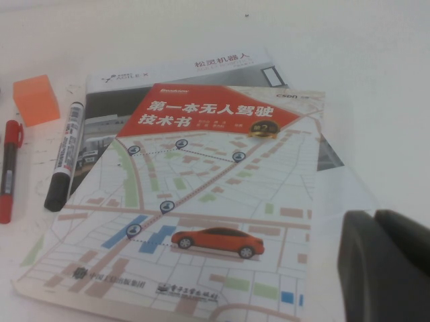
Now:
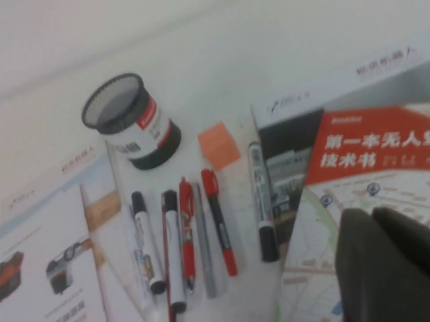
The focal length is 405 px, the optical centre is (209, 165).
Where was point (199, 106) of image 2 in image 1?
[31, 71]
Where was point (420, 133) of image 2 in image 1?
[235, 106]
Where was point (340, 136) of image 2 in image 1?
[164, 103]
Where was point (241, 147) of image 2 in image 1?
[63, 108]
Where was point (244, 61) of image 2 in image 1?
[94, 44]
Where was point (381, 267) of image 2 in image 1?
on the gripper
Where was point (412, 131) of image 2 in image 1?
[228, 105]
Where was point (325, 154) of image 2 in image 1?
[145, 115]
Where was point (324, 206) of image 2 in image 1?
[130, 154]
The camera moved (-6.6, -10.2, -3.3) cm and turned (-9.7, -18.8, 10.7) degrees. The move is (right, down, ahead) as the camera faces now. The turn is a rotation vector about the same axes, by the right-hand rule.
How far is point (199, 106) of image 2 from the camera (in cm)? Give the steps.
Same point in image 1: (31, 71)
Lens distortion: small
Without the rotation = (31, 71) rotated by (9.7, 18.8, -10.7) degrees = (150, 29)
Parallax in y = 29 - 106 = -77 px
Pixels from centre = 29 - 165 = -136 px
Depth = (focal length × move down - pixels from centre × move ahead) / parallax = (405 × (-10.2) - (-136) × (-3.3)) / (-77) = (-4131 - 448.8) / (-77) = -4579.8 / (-77) = 59.5 cm
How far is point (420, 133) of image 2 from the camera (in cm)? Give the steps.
Same point in image 1: (235, 106)
Lens distortion: small
Without the rotation = (235, 106) rotated by (9.7, 18.8, -10.7) degrees = (360, 8)
Parallax in y = 8 - 133 = -125 px
Pixels from centre = 8 - 165 = -157 px
Depth = (focal length × move down - pixels from centre × move ahead) / parallax = (405 × (-10.2) - (-157) × (-3.3)) / (-125) = (-4131 - 518.1) / (-125) = -4649.1 / (-125) = 37.2 cm
